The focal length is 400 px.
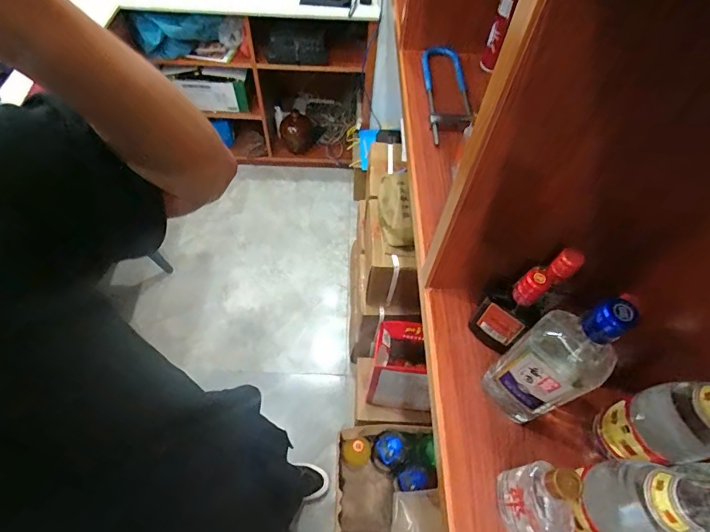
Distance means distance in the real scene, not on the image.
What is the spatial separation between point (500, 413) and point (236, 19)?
69.65 inches

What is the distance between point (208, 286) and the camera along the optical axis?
1794 mm

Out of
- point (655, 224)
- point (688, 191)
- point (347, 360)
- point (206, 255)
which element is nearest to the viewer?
point (688, 191)

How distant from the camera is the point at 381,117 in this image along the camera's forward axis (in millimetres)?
1840

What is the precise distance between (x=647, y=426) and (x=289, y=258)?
5.216 feet

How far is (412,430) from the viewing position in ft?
3.973

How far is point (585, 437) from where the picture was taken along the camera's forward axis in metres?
0.482

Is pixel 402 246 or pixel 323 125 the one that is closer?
pixel 402 246

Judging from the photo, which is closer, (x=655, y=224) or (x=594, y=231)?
(x=655, y=224)

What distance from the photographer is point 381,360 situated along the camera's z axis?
3.501 ft

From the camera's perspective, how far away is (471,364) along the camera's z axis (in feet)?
1.726

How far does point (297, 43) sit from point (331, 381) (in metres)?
1.381

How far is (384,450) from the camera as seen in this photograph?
44.90 inches

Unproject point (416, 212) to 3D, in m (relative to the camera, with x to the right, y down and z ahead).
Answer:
(0.104, -0.091, 0.676)

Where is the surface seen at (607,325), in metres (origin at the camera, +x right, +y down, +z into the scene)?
(0.199, 0.047, 0.312)

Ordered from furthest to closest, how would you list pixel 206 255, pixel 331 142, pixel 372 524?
pixel 331 142
pixel 206 255
pixel 372 524

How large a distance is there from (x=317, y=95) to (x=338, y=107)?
291 millimetres

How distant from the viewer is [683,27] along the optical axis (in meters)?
0.228

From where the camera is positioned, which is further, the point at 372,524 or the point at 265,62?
the point at 265,62

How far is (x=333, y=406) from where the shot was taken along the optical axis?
1561 millimetres

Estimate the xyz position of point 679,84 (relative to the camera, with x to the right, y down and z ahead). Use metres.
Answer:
(0.236, -0.132, 0.288)

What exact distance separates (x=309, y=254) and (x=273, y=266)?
17.5cm

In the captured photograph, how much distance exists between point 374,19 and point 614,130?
4.827ft
